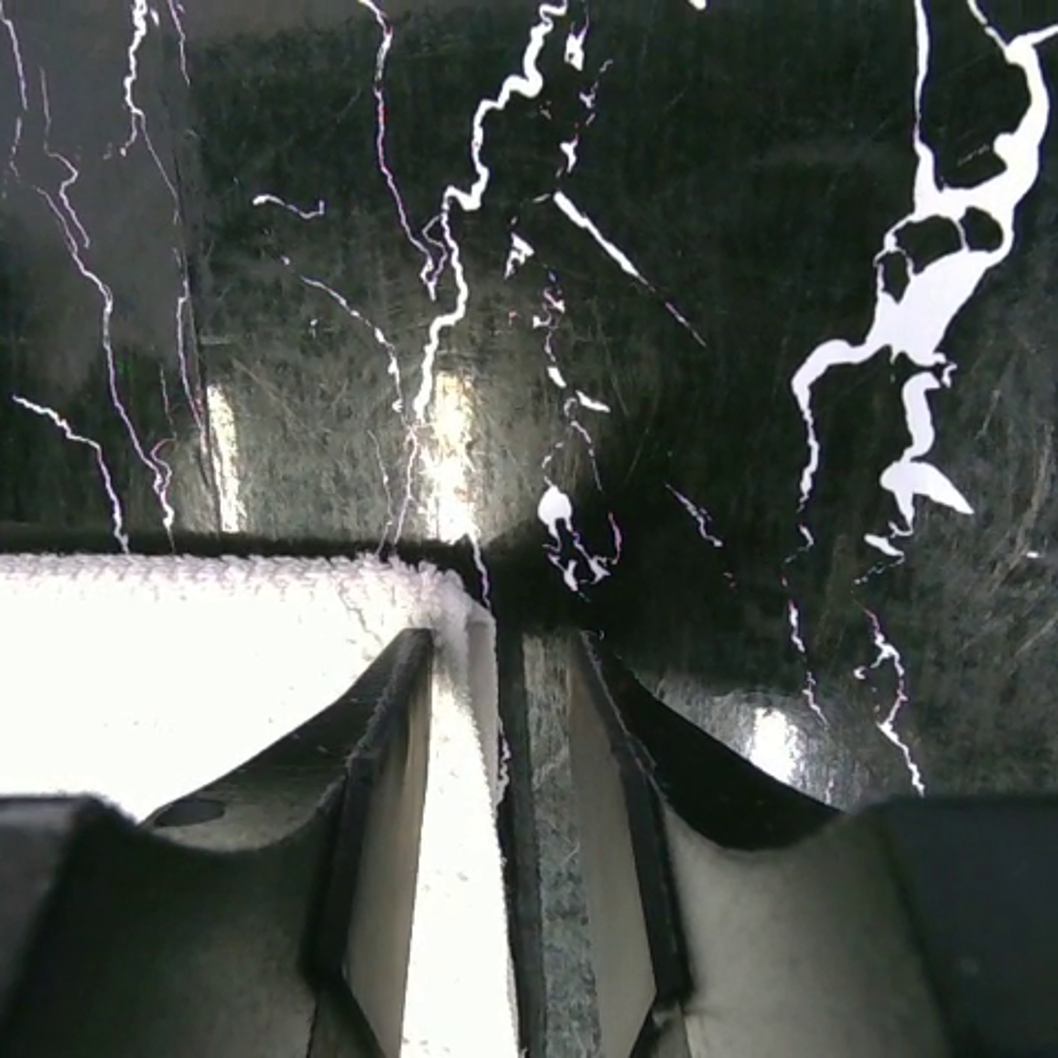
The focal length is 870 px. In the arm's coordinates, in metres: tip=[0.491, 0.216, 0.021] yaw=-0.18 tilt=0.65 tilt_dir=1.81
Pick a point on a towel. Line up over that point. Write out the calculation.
Towel: pixel (124, 677)
Going straight down, the gripper lands at: (511, 632)
Gap right in the image ≈ -0.083 m
Gap up in the image ≈ -0.018 m
Image right, in the arm's axes = (cos(yaw), sin(yaw)) = (cos(-0.18), sin(-0.18)) = (0.984, -0.179)
Image up, in the arm's axes = (-sin(yaw), cos(yaw)) = (0.179, 0.984)
Move = gap right · image right + gap up · image up = -0.083 · (0.984, -0.179) + (-0.018) · (0.179, 0.984) = (-0.085, -0.003) m
Goal = tip + move = (0.491, 0.216) + (-0.085, -0.003) = (0.406, 0.213) m
Distance to move = √((-0.085)² + (-0.003)²) = 0.085 m
Lined up to begin with (within 0.02 m)? 0.085 ≥ 0.02, so no
